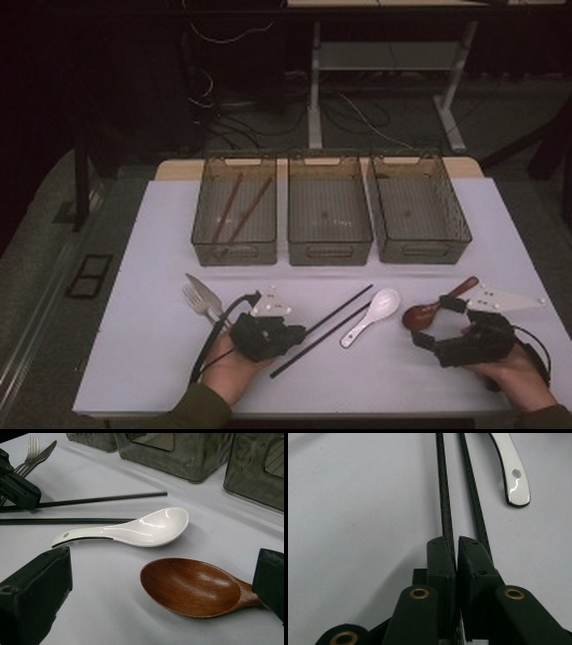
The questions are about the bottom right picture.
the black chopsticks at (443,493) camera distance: 5.6 in
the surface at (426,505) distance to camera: 5.5 in
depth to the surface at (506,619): 2.4 in
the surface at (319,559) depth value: 4.5 in
